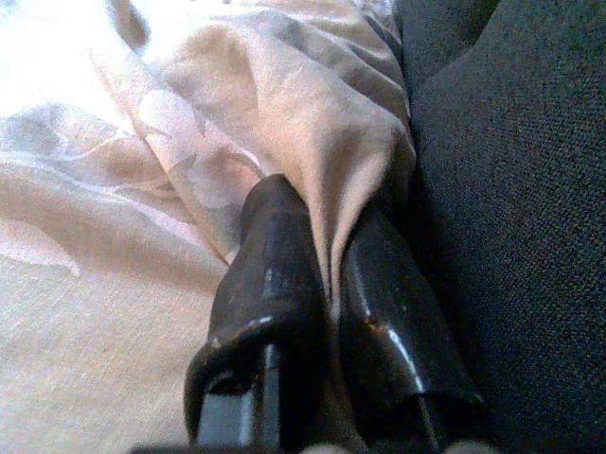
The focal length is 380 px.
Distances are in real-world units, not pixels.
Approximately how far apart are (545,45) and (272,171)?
8.4cm

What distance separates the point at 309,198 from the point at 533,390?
66mm

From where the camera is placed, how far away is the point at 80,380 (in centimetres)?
7.2

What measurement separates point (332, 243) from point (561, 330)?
57 mm

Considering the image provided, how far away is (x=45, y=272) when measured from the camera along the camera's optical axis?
8.2cm

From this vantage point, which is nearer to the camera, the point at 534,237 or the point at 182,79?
the point at 534,237

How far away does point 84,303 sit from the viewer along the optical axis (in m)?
0.079

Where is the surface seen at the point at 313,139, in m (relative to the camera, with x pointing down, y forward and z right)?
(-0.017, 0.076, 0.002)

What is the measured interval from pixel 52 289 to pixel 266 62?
0.243 feet

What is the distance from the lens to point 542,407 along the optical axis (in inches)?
3.19

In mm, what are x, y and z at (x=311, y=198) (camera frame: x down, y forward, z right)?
(-5, 71, 2)

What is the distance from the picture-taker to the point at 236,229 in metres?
0.088

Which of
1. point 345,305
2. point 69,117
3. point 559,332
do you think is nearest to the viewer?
point 345,305

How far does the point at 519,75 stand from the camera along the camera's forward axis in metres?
0.108

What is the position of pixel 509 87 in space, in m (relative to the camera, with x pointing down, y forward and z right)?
(-0.040, 0.109, 0.061)

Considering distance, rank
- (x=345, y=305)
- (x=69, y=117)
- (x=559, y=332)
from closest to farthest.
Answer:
(x=345, y=305)
(x=559, y=332)
(x=69, y=117)

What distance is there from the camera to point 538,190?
0.093 metres

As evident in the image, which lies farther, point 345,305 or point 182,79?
point 182,79

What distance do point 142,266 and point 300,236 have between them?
0.042 meters

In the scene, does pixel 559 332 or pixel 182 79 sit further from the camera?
pixel 182 79

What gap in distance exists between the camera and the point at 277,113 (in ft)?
0.294

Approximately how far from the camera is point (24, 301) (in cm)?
7.7

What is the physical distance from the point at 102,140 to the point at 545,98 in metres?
0.118
